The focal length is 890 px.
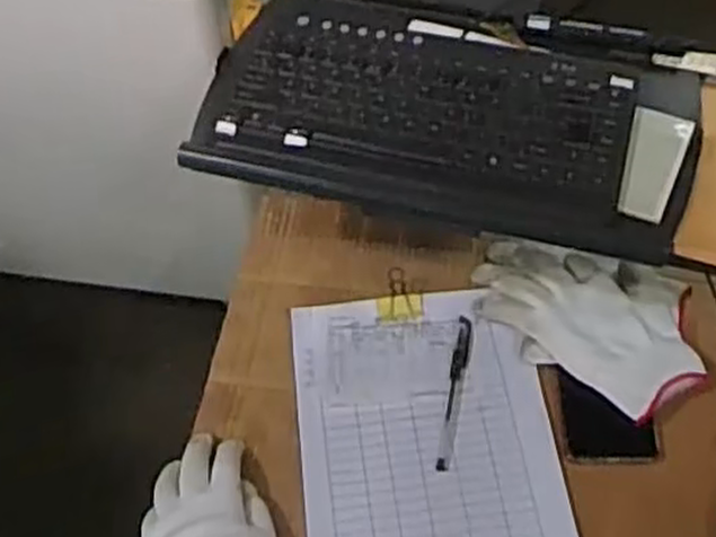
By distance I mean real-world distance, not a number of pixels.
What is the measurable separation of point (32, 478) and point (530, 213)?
1.319 m

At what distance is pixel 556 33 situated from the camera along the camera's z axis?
75.4 cm

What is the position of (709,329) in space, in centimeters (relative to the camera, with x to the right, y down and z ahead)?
(30.9, 5.4, 78.4)

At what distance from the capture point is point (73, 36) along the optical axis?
129.1 centimetres

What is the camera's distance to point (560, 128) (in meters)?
0.672

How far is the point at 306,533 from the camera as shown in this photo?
716mm

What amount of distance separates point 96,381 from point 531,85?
3.925ft

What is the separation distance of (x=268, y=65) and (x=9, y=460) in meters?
1.212

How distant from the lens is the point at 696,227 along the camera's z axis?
64.0 centimetres

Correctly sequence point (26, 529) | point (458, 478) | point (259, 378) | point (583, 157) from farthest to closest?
point (26, 529) > point (259, 378) > point (458, 478) > point (583, 157)

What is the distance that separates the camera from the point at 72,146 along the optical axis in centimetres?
136.9

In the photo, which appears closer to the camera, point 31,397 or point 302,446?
point 302,446

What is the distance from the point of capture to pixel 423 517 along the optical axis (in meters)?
0.716

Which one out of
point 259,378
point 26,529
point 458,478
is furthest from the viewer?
point 26,529

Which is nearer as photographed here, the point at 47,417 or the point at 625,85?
the point at 625,85

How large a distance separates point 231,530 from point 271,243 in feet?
0.991

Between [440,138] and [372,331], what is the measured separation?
8.38 inches

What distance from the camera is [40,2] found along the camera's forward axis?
124.5cm

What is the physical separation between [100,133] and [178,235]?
0.210 m

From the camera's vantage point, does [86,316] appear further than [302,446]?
Yes

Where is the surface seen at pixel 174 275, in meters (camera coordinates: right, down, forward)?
(-0.313, 0.012, 1.521)

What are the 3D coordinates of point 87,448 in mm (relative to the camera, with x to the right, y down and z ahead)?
(-502, 333, 1658)

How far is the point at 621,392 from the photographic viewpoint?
73.9 centimetres
